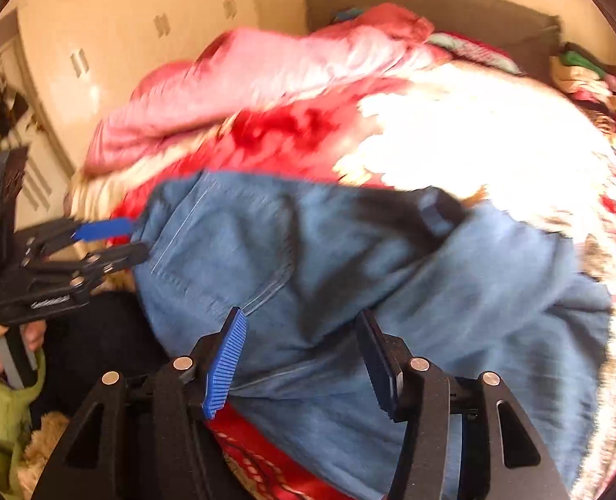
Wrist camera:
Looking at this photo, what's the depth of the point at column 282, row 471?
0.126 metres
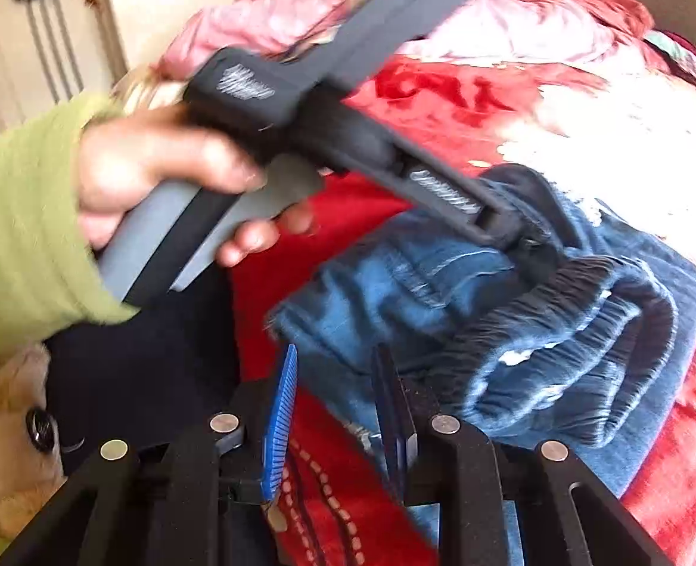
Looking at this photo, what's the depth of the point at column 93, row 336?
0.201 metres
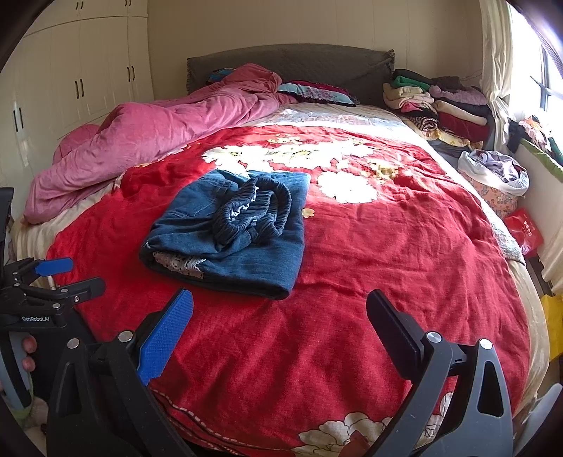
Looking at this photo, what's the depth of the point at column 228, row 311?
0.201 metres
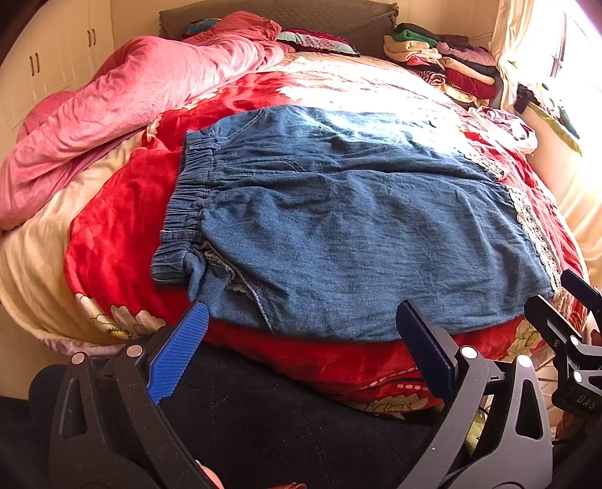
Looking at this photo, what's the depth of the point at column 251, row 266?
0.157 metres
